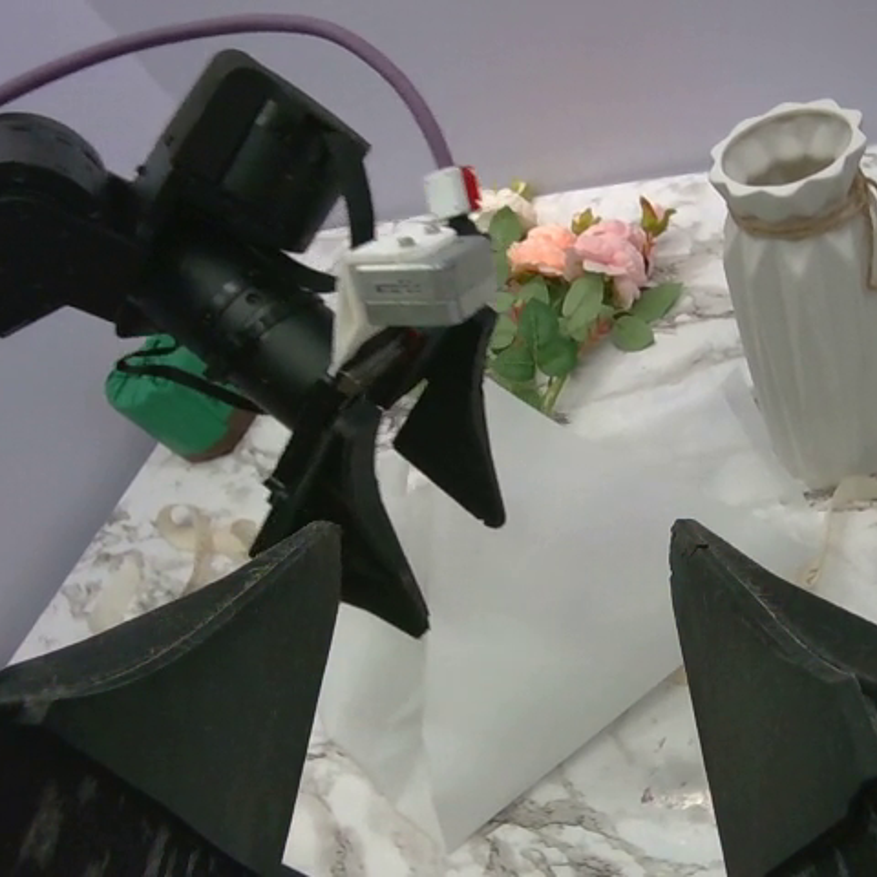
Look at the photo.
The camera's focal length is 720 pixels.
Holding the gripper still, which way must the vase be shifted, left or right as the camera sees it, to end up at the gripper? left
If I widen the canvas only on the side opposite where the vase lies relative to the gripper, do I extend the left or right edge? left
